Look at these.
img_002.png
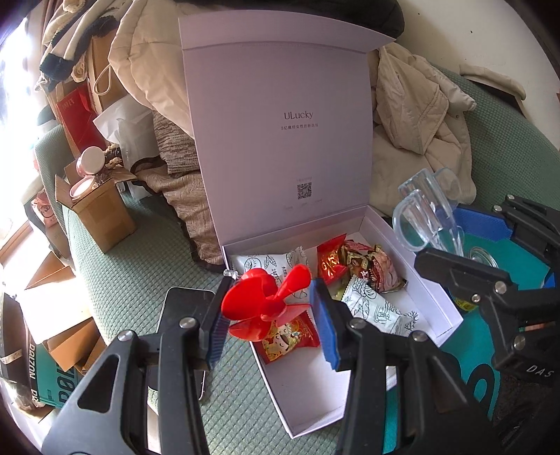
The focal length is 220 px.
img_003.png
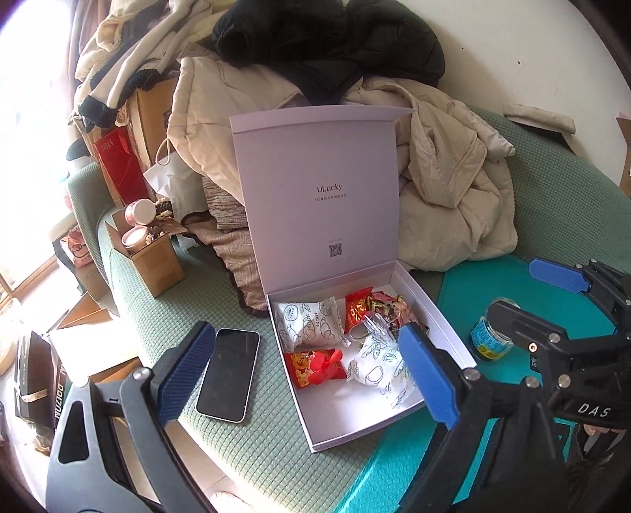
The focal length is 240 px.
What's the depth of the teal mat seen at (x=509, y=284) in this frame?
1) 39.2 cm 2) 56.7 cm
1)
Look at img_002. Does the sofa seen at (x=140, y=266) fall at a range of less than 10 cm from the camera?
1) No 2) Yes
1)
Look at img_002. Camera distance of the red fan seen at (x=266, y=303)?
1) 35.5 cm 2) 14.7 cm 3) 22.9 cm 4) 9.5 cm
4)
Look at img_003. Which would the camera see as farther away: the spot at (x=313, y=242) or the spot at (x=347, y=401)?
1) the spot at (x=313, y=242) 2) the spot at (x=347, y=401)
1)
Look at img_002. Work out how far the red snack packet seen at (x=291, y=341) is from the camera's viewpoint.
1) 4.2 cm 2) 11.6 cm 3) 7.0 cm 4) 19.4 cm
4)
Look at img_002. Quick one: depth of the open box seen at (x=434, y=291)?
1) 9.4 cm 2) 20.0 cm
2)
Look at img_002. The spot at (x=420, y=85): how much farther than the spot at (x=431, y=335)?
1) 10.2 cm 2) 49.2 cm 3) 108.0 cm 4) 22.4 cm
1)
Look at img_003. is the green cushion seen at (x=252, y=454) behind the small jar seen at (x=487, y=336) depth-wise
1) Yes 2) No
2)
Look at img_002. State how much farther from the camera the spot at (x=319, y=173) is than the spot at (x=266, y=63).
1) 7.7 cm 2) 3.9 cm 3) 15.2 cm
1)
